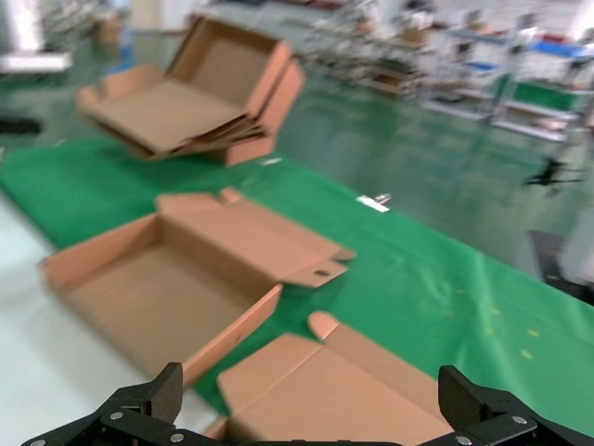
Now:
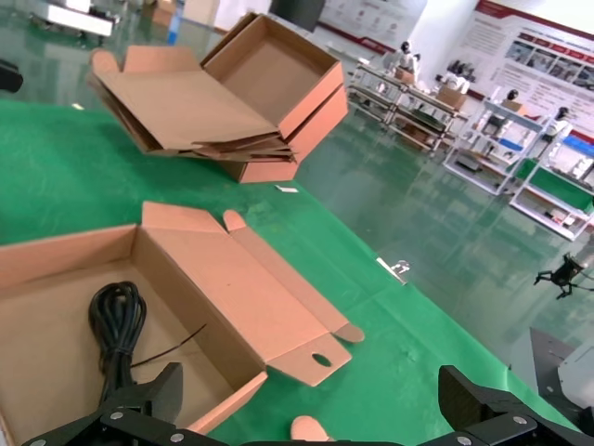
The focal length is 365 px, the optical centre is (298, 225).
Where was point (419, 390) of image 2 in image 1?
[407, 281]
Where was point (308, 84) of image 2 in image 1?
[260, 66]
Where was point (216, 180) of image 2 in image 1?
[208, 169]
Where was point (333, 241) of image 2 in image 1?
[318, 192]
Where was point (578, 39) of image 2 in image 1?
out of view
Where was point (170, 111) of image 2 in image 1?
[154, 120]
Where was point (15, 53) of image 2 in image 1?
out of view
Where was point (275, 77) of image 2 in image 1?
[233, 68]
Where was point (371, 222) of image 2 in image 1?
[364, 177]
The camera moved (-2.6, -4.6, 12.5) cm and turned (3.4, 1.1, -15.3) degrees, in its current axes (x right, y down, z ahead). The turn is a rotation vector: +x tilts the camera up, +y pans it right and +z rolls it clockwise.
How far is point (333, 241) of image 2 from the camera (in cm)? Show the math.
Same point in image 1: (318, 192)
Lens distortion: small
Without the rotation = (318, 192) rotated by (-3.4, -1.1, 15.3) degrees = (316, 219)
Shift in y = 219 − 241 = -22 px
Pixels from centre = 219 − 225 = -6 px
Depth = (focal length × move down − pixels from centre × move ahead) / shift = (365 × (-4.6) − (-6) × 12.5) / (-22) = (-1679 − (-75)) / (-22) = -1604 / (-22) = 72.9 cm
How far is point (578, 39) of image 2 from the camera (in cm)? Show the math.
Same point in image 1: out of view, so can't triangulate
Depth ≈ 426.6 cm
